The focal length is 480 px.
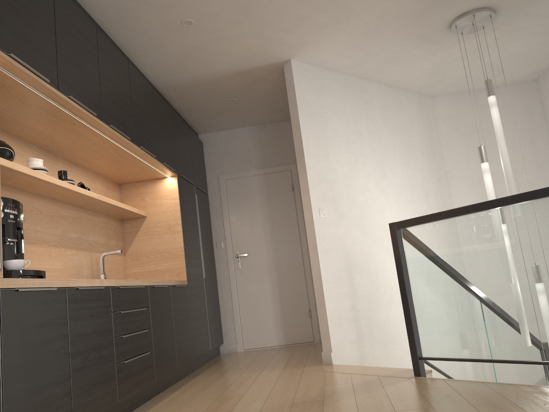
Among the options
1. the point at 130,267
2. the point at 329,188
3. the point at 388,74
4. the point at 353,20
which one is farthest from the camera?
the point at 388,74

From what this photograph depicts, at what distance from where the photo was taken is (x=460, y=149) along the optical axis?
562 cm

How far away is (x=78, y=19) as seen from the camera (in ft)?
9.93

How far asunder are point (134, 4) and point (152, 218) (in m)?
2.06

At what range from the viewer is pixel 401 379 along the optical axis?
3021 millimetres

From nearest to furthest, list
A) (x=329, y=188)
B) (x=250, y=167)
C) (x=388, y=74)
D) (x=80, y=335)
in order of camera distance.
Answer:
1. (x=80, y=335)
2. (x=329, y=188)
3. (x=388, y=74)
4. (x=250, y=167)

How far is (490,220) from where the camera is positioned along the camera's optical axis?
8.88 feet

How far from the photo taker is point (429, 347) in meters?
3.01

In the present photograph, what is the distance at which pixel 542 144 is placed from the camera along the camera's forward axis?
18.1 ft

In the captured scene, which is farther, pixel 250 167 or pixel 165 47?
pixel 250 167

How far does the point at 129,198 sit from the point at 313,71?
2.18 meters

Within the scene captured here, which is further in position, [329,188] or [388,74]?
[388,74]

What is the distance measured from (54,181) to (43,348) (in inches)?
50.4

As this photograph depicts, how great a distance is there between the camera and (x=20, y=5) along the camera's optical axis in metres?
2.40

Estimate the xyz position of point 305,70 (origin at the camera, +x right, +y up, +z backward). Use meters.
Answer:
(0.29, 1.26, -4.44)

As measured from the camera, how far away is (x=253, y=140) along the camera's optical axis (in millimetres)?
5943

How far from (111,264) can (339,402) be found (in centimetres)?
255

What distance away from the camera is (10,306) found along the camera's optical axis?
6.60ft

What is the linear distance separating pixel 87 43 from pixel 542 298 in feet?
10.2

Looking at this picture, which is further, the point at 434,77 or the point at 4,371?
the point at 434,77

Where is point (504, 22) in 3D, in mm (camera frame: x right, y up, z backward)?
(2016, 1611, -4172)

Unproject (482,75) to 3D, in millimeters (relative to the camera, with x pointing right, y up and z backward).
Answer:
(2313, 1454, -5294)

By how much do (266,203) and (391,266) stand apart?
1.82 meters
